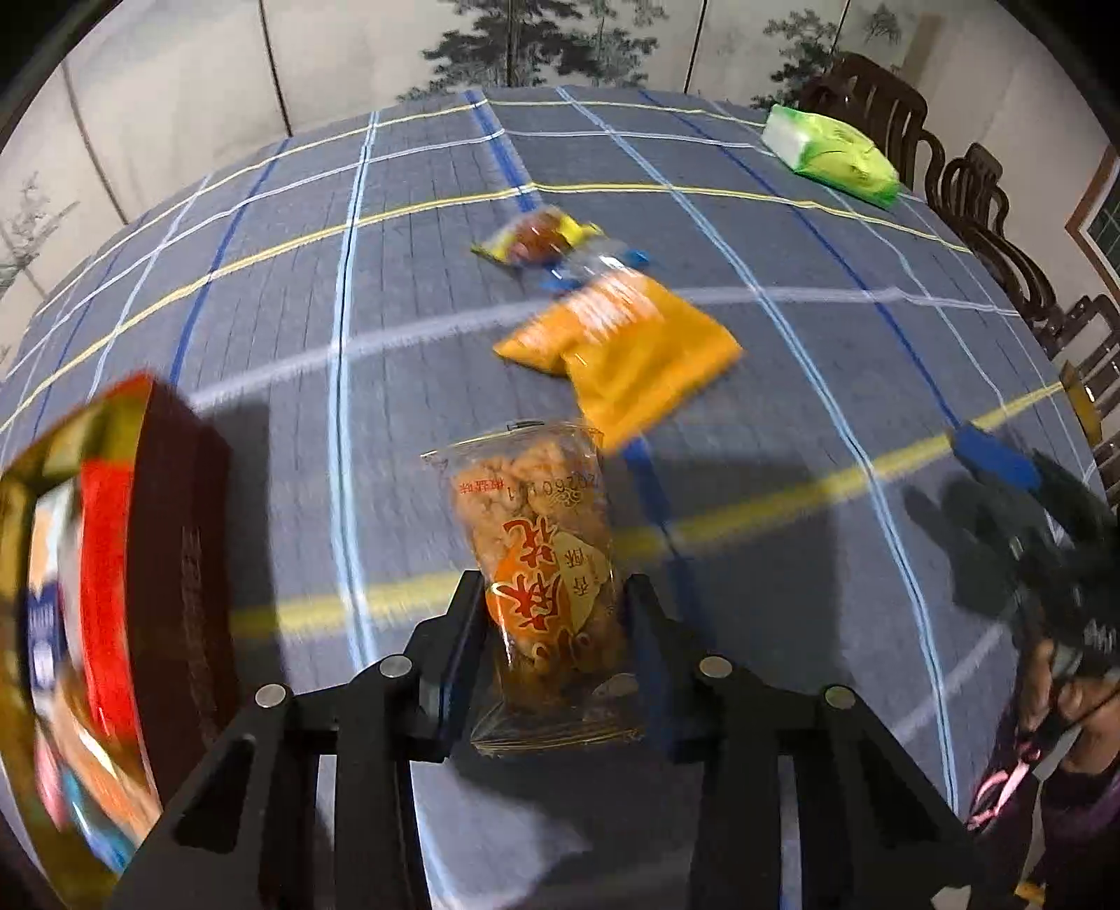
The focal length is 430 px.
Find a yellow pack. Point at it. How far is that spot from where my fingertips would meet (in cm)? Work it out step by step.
Where the fingertips would meet: pixel (556, 588), depth ≈ 13.1 cm
Yellow pack: pixel (631, 346), depth ≈ 14.0 cm
Forward = object depth − fingertip depth = 14.0 − 13.1 = 0.9 cm
Right of the fingertips ≈ 2.5 cm
Down from the fingertips ≈ -7.9 cm
Straight-line distance = √(forward² + right² + down²) = √(0.9² + 2.5² + (-7.9)²) = 8.3 cm
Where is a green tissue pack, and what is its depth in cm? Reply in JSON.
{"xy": [826, 150], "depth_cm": 25.2}
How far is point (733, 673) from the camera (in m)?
0.073
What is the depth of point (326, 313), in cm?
17.2
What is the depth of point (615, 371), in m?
0.142
